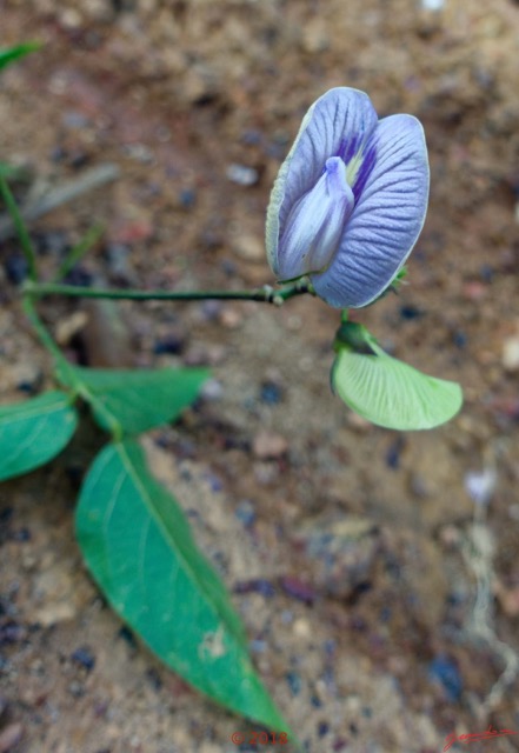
Which is closest to the camera between the large green leaf at <166, 581> and the purple flower? Tell me briefly. The purple flower, by the look of it.
the depth at the green stem at <167, 294>? Tell me briefly. About 18.6 cm.
Find the distance between the flower petal at <379, 214> and the camera. Tell me briefly. About 16.2 cm.
What's the straight distance from the purple flower at <348, 200> over to the flower petal at <379, 214>? Tell me briefly. About 0.6 cm apart.
Which lies at the greater depth: the spot at pixel <379, 404> or the spot at pixel <102, 317>? Answer in a sentence. My answer is the spot at pixel <102, 317>.
In three-dimensional space, how far apart are the large green leaf at <166, 581> and the green stem at <167, 294>? Answer in a sentence. My estimate is 5.1 cm.
What depth would a depth sensor at the camera report for the spot at pixel <227, 224>? Answer in a sentence. The spot at pixel <227, 224> sits about 27.2 cm away.
